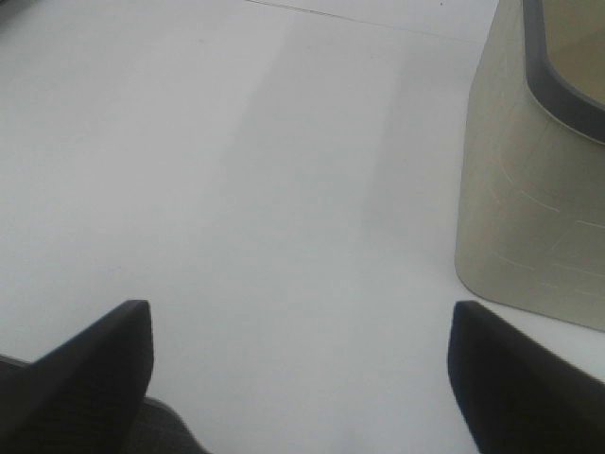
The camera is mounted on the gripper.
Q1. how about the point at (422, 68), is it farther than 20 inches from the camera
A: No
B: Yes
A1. B

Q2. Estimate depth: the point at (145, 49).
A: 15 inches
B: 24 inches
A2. B

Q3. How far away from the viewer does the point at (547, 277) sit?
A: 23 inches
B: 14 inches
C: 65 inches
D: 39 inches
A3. B

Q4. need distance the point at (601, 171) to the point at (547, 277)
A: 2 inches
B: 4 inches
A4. B

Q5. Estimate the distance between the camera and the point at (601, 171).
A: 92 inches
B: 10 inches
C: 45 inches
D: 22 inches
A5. B

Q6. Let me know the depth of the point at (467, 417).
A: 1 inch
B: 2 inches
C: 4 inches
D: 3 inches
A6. C

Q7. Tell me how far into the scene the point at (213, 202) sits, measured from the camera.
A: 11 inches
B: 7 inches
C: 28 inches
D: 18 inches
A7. D

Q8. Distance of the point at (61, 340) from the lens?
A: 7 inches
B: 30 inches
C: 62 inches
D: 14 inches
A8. D

